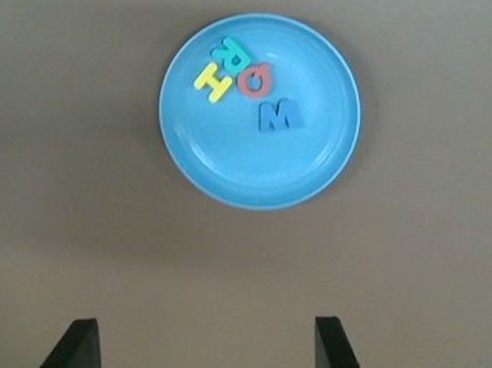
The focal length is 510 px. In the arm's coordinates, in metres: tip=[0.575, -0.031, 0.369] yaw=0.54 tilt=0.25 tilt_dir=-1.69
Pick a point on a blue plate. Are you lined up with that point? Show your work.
Blue plate: pixel (259, 99)
Where the gripper would land: (282, 98)
Error right in the picture ≈ -0.023 m
Error up in the picture ≈ -0.001 m
Picture right, in the arm's axes = (cos(yaw), sin(yaw)) = (cos(0.54), sin(0.54)) = (0.858, 0.514)
Picture up, in the arm's axes = (-sin(yaw), cos(yaw)) = (-0.514, 0.858)
Move = error right × picture right + error up × picture up = -0.023 × (0.858, 0.514) + (-0.001) × (-0.514, 0.858) = (-0.019, -0.013) m
Target = tip + move = (0.575, -0.031) + (-0.019, -0.013) = (0.556, -0.044) m
Length of the move = √((-0.019)² + (-0.013)²) = 0.023 m
Lined up (within 0.02 m)? 0.023 ≥ 0.02, so no
